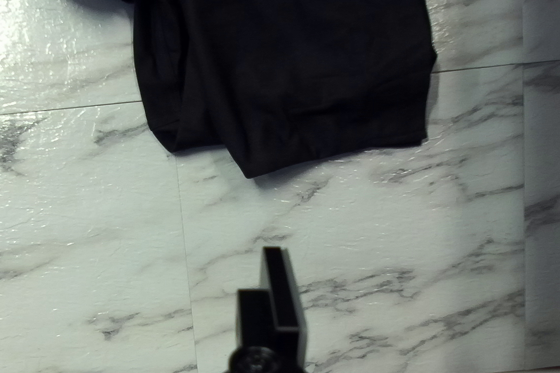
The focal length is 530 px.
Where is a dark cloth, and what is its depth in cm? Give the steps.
Pixel: (282, 68)
Edge pixels: (138, 82), (428, 82)
Span in the image = 428 - 138 = 290 px
Physical span ≈ 24.7 cm
Distance from the camera = focal length · physical span / span in the image = 530 · 24.7 / 290 = 45.1 cm
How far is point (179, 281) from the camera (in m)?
0.479
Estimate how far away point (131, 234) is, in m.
0.473
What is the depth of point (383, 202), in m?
0.470
